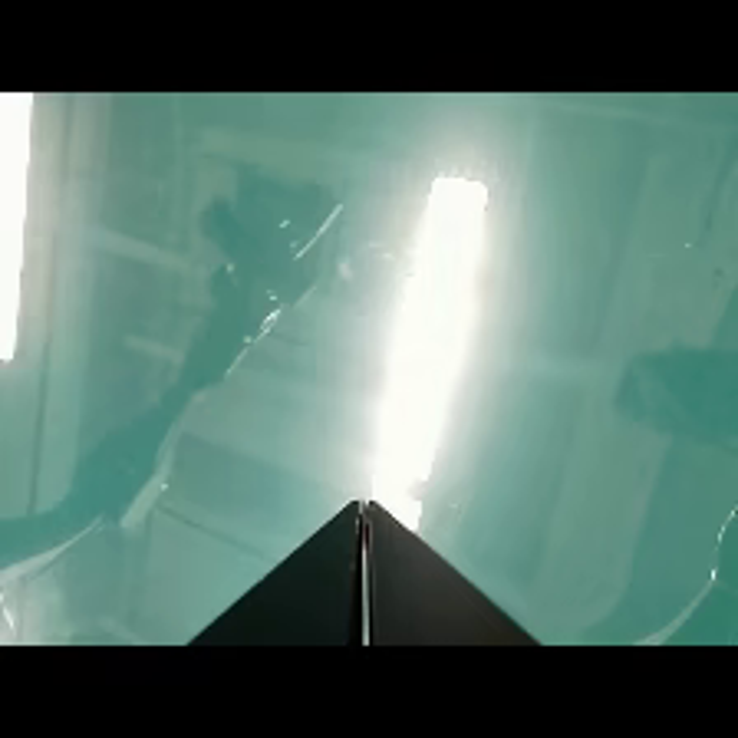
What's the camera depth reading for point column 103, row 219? 40.3 centimeters
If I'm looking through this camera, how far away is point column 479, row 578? 34.8 centimeters
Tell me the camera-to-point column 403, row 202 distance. 33.1 centimeters
